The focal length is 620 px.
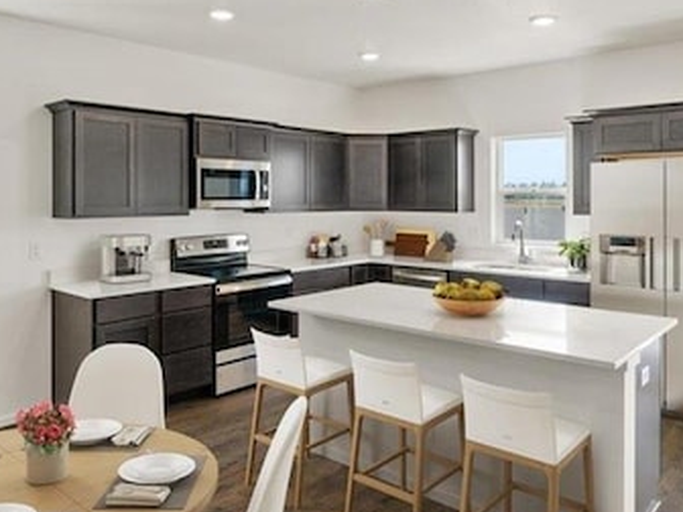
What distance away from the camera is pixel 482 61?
5.33m

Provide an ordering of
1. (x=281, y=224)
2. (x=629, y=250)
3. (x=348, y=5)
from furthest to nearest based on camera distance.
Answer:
(x=281, y=224) > (x=629, y=250) > (x=348, y=5)

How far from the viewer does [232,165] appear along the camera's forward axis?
5.13 metres

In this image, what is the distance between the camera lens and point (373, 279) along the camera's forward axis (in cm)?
619

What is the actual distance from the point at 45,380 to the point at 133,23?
2554 mm

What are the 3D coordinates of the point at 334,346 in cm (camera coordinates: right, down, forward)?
(-4, 51, 361)

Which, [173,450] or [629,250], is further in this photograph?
[629,250]

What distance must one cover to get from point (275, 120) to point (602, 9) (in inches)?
125

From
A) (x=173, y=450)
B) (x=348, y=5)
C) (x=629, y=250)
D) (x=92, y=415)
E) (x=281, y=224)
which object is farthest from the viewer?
(x=281, y=224)

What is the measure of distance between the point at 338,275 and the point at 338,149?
134cm

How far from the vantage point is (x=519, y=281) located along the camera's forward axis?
16.6 feet

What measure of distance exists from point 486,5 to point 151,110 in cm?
259

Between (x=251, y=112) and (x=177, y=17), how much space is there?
170cm

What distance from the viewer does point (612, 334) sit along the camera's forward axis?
9.02 feet

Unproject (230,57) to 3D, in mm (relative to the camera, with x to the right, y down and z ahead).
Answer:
(-955, -1724, 5247)

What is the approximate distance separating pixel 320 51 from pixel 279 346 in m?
2.80

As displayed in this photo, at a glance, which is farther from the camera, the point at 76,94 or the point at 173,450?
the point at 76,94

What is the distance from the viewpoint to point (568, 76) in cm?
526

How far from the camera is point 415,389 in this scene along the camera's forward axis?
268 centimetres

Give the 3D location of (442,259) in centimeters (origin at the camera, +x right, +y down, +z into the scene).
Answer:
(100, 1, 610)

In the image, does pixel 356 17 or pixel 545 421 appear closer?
pixel 545 421

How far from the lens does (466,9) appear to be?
3.75 m

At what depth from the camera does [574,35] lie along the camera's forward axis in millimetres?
4384
